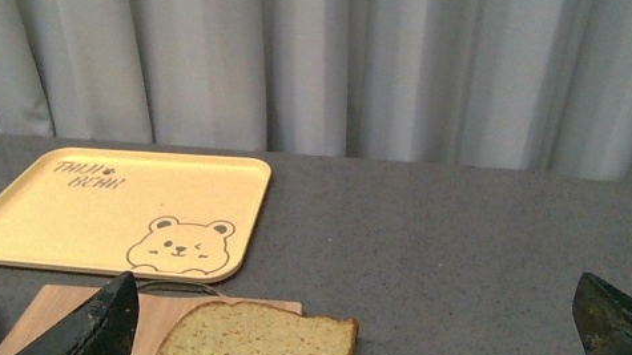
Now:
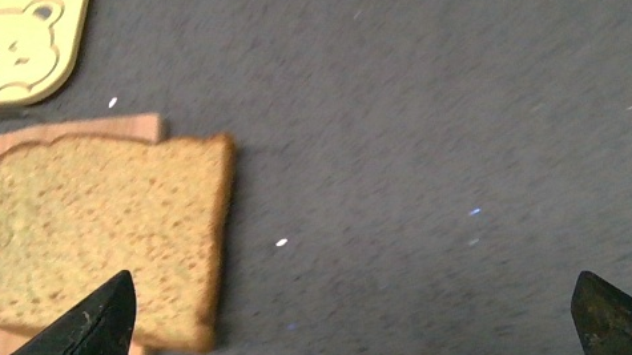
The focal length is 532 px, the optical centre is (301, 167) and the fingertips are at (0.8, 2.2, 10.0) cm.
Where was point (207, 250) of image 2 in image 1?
out of view
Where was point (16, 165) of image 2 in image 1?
[208, 314]
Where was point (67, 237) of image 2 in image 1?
out of view
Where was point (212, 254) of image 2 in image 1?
out of view
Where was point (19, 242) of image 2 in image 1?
out of view
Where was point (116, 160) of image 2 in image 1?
[277, 322]
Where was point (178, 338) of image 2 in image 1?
out of view
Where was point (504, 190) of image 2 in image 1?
out of view
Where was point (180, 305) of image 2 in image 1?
out of view
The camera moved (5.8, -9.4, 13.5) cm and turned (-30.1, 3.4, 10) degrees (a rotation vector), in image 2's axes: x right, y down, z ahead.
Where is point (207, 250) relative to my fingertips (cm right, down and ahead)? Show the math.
Same point in image 1: out of view, so can't triangulate
Estimated depth: about 26.0 cm
Right of the camera = (x - centre x) * depth / focal length = (207 - 301) * 26.0 / 532 = -4.6 cm
Down from the camera = (y - centre y) * depth / focal length = (250 - 167) * 26.0 / 532 = 4.1 cm
From the fingertips = (right, down, depth) - fingertips = (-4.6, 4.1, 26.0) - (0.8, 2.2, 10.0) = (-5.4, 1.9, 16.0) cm
Between the fingers? no
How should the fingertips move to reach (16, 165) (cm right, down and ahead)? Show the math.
Same point in image 1: (208, 314)
Lens distortion: small
Corrected for the turn = (208, 314) rotated by (30.1, -3.4, -10) degrees = (178, 46)
Disparity in x = 178 - 16 = 162 px
Pixels from centre = 178 - 301 = -123 px
Depth = (focal length * move right - pixels from centre * move ahead) / disparity = (532 * 5.8 - (-123) * 13.5) / 162 = (3085.6 - (-1660.5)) / 162 = 4746.1 / 162 = 29.3 cm
Right of the camera = (x - centre x) * depth / focal length = (16 - 301) * 29.3 / 532 = -15.7 cm
Down from the camera = (y - centre y) * depth / focal length = (165 - 167) * 29.3 / 532 = -0.1 cm
From the fingertips = (right, down, depth) - fingertips = (-15.7, -0.1, 29.3) - (0.8, 2.2, 10.0) = (-16.5, -2.3, 19.3) cm
Between the fingers? no
